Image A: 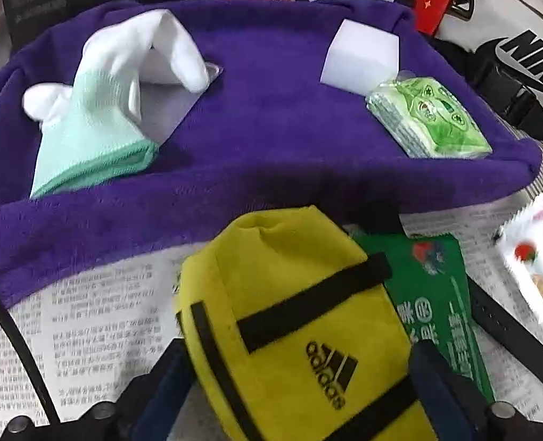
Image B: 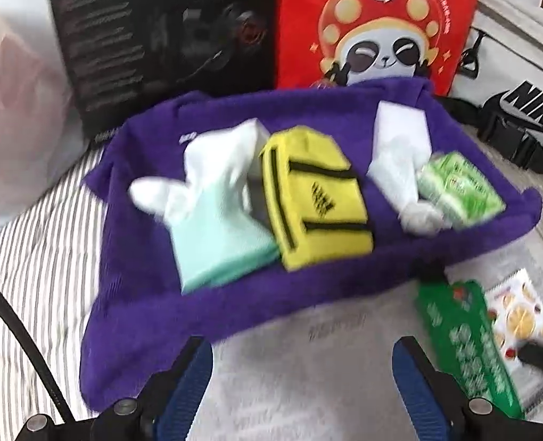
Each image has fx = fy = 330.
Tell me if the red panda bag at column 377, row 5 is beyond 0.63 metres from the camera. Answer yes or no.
No

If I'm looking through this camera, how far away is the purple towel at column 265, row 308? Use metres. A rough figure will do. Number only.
0.19

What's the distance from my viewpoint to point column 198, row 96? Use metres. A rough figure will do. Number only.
0.31

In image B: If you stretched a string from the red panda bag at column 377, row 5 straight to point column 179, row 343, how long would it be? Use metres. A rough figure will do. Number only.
0.35

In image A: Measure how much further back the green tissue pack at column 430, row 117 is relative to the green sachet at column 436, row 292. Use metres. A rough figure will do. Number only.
0.04

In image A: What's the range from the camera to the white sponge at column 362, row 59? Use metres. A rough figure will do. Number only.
0.20

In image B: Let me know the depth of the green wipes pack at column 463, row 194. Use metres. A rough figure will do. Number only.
0.23

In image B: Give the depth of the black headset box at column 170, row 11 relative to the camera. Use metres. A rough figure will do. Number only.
0.24

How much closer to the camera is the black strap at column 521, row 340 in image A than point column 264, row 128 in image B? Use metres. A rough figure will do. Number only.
0.19

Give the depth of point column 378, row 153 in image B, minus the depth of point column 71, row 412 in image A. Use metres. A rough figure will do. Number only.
0.17

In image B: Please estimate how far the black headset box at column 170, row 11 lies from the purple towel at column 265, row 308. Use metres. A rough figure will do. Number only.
0.26

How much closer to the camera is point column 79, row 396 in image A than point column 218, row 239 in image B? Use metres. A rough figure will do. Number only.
0.10

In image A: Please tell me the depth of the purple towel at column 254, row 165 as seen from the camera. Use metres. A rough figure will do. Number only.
0.13

